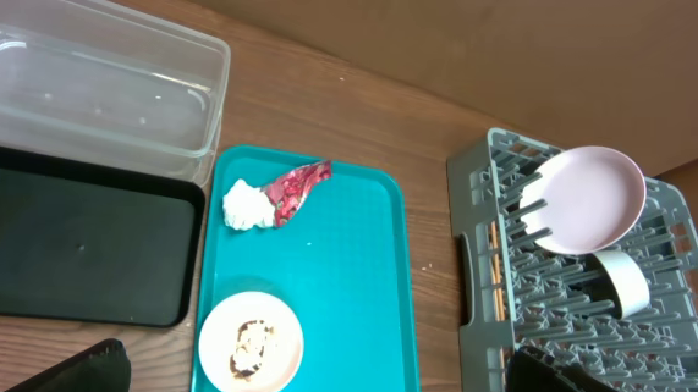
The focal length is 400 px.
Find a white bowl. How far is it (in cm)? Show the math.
Position in the image: (249, 305)
Edges: (213, 384), (289, 308)
Span in the image = sqrt((289 - 213)^2 + (384 - 308)^2) = 107 px
Actual span ≈ 12.0 cm
Distance from the camera = focal length * actual span / span in the image = 400 * 12.0 / 107 = 44.9 cm
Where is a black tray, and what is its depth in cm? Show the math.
Position in the image: (65, 236)
Edges: (58, 317), (70, 160)
Span in the image = sqrt((70 - 58)^2 + (317 - 160)^2) = 157 px
Actual span ≈ 18.4 cm
Distance from the camera = focal length * actual span / span in the image = 400 * 18.4 / 157 = 46.9 cm
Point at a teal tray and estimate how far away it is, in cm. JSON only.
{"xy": [328, 261], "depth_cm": 58.0}
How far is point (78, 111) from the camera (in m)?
0.526
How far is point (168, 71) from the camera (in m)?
0.580
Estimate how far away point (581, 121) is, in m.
0.813
